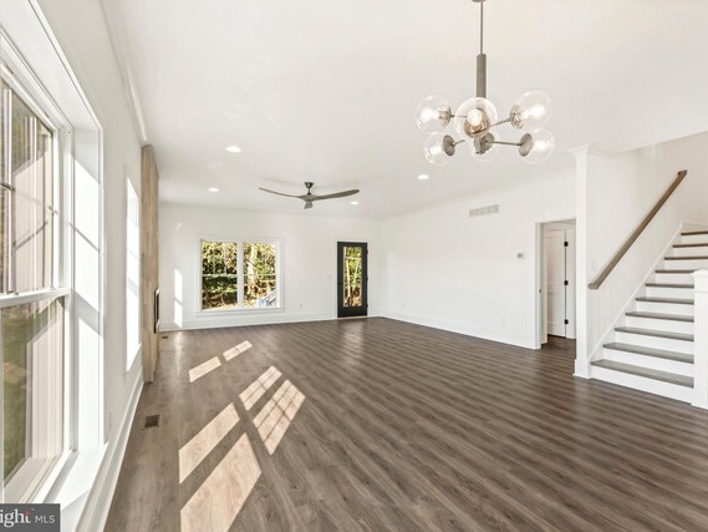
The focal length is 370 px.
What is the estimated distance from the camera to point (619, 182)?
4.88m

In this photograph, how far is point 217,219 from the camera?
8.95 metres

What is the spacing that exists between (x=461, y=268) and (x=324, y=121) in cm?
503

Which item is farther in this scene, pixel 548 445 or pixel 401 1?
pixel 548 445

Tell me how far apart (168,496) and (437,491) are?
162 centimetres

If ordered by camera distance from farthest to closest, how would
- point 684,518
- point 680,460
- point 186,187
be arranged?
1. point 186,187
2. point 680,460
3. point 684,518

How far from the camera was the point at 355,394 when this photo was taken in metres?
4.05

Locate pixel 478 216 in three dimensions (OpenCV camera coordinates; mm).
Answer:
(2500, -994, 7333)

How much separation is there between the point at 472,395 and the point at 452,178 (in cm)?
356

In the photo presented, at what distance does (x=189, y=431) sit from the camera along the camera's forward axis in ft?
10.6

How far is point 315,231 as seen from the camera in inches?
397

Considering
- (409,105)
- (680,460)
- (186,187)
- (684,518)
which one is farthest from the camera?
(186,187)

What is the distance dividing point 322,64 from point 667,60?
249 cm

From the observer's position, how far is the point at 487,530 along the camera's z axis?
191cm

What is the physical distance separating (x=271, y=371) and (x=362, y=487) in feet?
9.61

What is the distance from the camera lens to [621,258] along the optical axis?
4.72 m

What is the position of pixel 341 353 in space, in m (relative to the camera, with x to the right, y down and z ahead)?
(-0.19, 1.41, 6.06)

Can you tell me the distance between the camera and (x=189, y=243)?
28.5 feet

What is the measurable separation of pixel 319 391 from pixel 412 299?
5.67 meters

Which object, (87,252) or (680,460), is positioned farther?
(680,460)

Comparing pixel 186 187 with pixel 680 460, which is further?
pixel 186 187

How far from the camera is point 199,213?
28.8 ft

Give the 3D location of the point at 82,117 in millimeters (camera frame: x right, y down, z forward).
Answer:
(-1391, -762, 1992)
